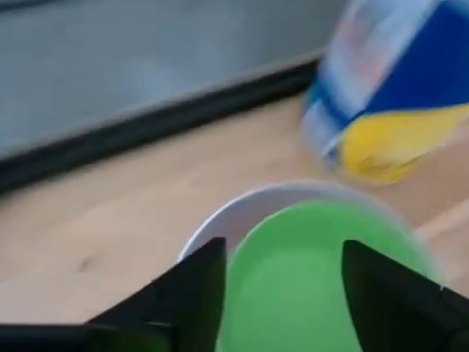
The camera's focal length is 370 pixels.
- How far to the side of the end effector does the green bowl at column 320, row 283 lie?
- Right 2.5cm.
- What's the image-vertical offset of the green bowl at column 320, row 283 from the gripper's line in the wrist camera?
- Down 5.2cm.
